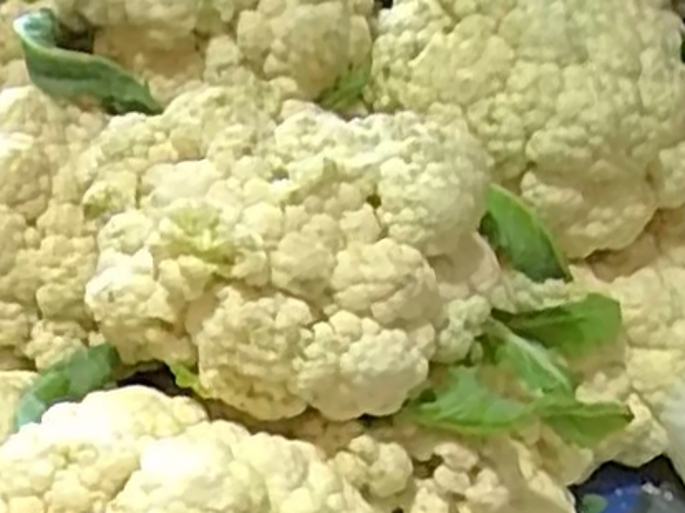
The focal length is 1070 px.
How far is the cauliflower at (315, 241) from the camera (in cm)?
46.7
